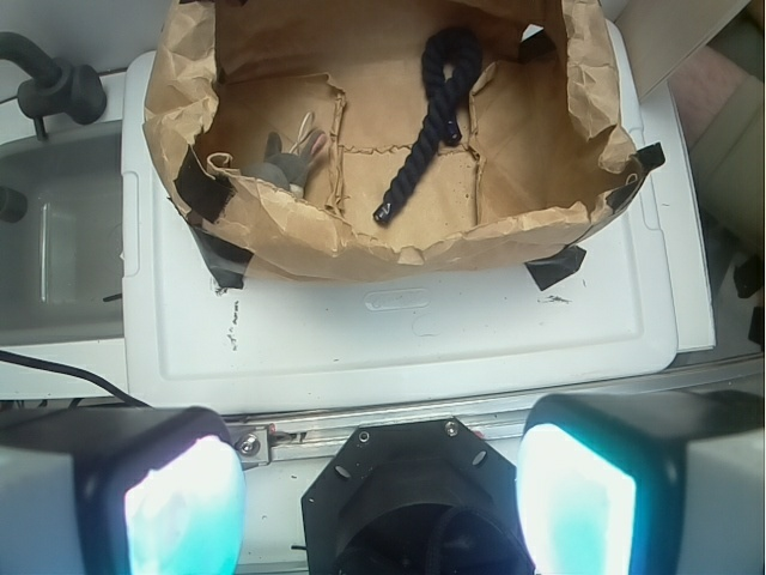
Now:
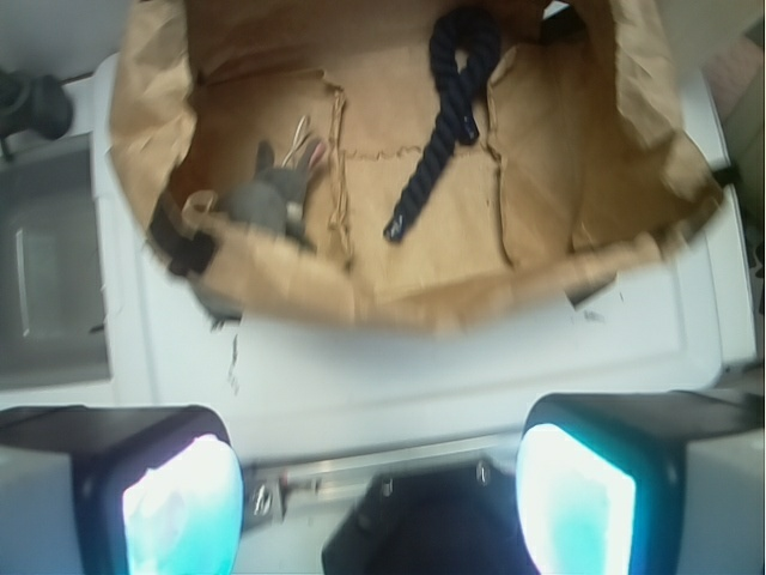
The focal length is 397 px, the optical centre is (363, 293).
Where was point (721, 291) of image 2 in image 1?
[678, 285]
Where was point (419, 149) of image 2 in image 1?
[408, 147]
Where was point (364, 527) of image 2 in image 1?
[342, 474]
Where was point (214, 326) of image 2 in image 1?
[219, 290]
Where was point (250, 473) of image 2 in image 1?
[242, 421]
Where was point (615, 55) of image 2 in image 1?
[567, 65]
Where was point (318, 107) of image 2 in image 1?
[323, 106]
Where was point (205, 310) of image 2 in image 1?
[211, 277]
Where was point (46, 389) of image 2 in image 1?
[60, 343]
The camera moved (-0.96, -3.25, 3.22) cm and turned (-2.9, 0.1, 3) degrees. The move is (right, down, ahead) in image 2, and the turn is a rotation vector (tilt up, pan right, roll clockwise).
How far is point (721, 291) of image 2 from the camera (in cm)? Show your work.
In image 1: (678, 285)
Lens distortion: too large to triangulate
Depth ~ 26.0 cm
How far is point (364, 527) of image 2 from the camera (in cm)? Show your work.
In image 1: (342, 474)
Lens distortion: small
With the camera's turn undone = (342, 474) rotated by (2.9, -0.1, -3) degrees = (351, 451)
Parallax in y = 451 - 527 = -76 px
Pixels from centre = 451 - 293 = 158 px
Depth = (focal length * move down - pixels from centre * move ahead) / parallax = (397 * (-3.25) - 158 * 3.22) / (-76) = (-1290.25 - 508.76) / (-76) = -1799.01 / (-76) = 23.7 cm
